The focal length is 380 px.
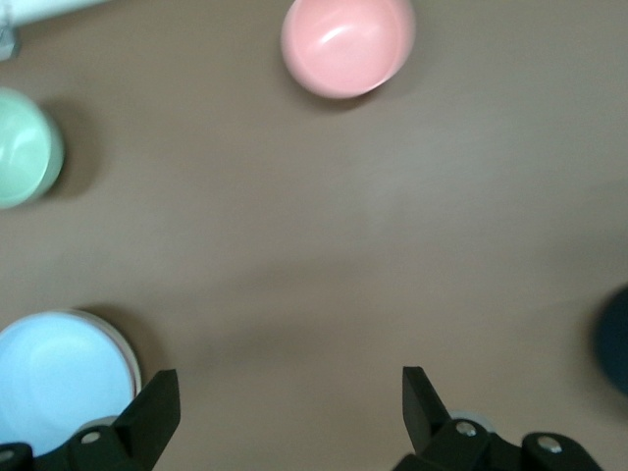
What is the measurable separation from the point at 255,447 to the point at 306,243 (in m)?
0.275

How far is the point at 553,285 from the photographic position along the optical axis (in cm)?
45.3

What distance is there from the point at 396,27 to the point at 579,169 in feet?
0.897

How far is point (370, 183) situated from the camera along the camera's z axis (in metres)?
0.465

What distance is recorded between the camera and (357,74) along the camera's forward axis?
455 mm

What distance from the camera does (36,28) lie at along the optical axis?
1.619 ft

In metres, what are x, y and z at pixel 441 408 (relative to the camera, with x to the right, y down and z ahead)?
(0.039, 0.053, 0.117)

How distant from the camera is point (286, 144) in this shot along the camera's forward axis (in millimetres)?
469

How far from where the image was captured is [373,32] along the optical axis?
0.448 meters

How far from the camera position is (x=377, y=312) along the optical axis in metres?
0.470

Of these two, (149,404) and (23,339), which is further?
(23,339)

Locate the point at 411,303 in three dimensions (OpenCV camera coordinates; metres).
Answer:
(0.117, 0.082, 0.466)

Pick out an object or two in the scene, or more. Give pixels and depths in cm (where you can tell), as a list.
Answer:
- blue plate [59, 377]: 48.9 cm
- dark pot [613, 339]

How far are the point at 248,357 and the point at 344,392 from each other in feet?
0.428

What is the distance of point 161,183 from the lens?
48.5 cm

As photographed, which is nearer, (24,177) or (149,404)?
(149,404)

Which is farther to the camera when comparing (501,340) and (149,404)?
(501,340)

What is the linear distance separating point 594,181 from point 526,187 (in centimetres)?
7.9
